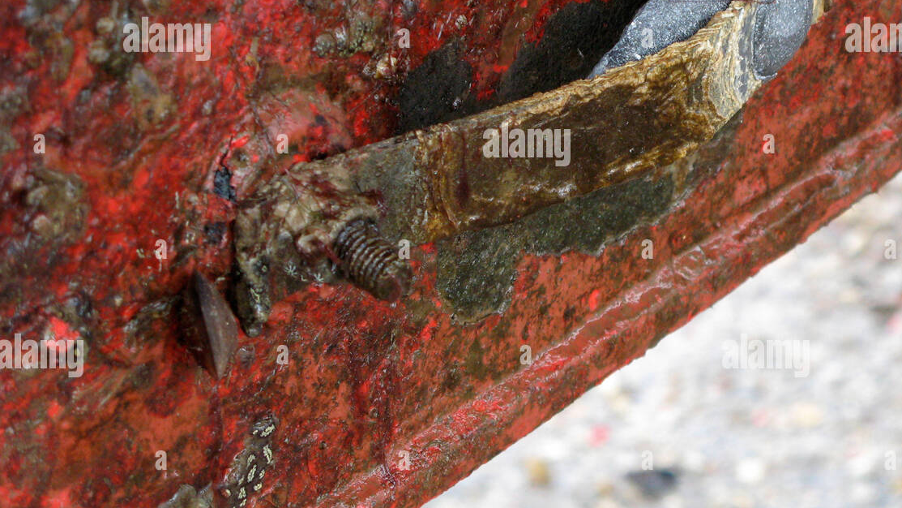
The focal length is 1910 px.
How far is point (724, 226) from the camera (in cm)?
81.7
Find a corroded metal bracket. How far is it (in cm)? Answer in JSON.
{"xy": [527, 141], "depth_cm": 61.5}
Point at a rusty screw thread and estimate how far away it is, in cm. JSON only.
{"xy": [371, 260], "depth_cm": 56.7}
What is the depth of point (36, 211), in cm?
53.9
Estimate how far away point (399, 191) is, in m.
0.595
